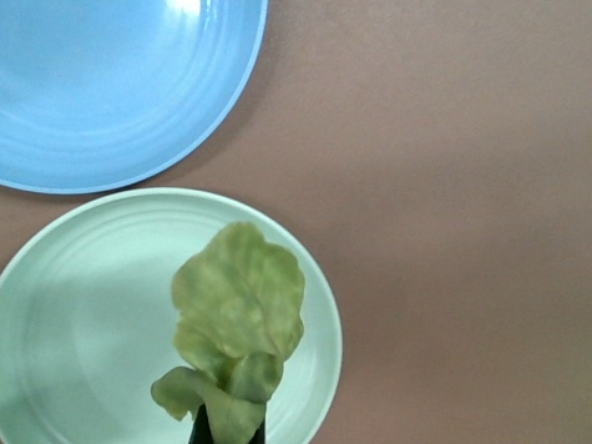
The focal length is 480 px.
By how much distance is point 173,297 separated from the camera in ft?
0.495

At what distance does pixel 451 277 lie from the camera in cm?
31.9

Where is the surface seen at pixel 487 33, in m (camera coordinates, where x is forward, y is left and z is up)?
(0.296, -0.111, 0.110)

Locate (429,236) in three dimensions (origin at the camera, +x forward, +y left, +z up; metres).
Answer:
(0.310, -0.083, -0.010)

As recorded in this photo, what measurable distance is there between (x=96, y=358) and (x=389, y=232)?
0.192 m

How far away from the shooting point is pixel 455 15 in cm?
28.9

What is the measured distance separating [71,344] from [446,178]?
246 millimetres

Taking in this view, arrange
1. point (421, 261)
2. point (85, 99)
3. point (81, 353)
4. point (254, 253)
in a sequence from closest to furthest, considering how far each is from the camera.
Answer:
point (254, 253) < point (85, 99) < point (81, 353) < point (421, 261)

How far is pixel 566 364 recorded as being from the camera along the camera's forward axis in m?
0.353

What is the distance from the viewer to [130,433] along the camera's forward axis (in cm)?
28.2

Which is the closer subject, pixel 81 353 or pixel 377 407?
pixel 81 353

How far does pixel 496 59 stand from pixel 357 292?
16.2 centimetres

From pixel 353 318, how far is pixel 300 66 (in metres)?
0.156

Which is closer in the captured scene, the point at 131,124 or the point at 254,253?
the point at 254,253

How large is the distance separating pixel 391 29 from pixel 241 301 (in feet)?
0.668

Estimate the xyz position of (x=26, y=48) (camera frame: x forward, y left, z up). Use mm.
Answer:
(236, 135, 87)

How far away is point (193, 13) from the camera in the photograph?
247mm

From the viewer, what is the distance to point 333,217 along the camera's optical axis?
0.964 ft

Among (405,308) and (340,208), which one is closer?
(340,208)

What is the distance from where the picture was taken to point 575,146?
1.056 ft

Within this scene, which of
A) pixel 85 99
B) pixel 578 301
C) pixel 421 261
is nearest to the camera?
pixel 85 99

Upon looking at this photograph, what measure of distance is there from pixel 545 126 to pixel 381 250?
0.128m

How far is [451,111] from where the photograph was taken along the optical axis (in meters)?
0.299
